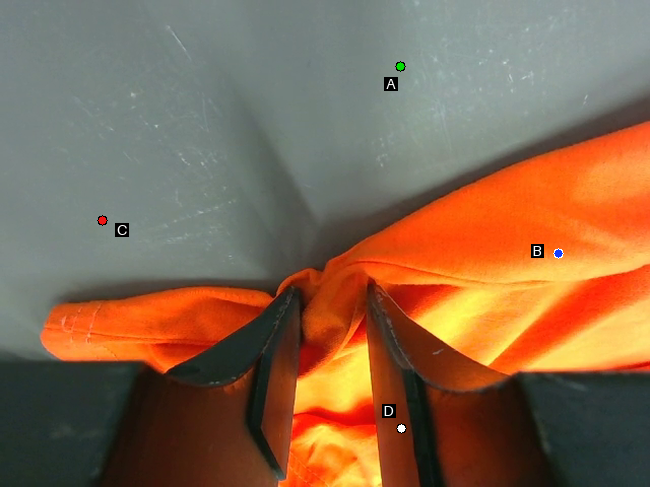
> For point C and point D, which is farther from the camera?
point C
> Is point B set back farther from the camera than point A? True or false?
true
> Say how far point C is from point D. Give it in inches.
4.1 inches
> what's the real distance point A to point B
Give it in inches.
3.0 inches
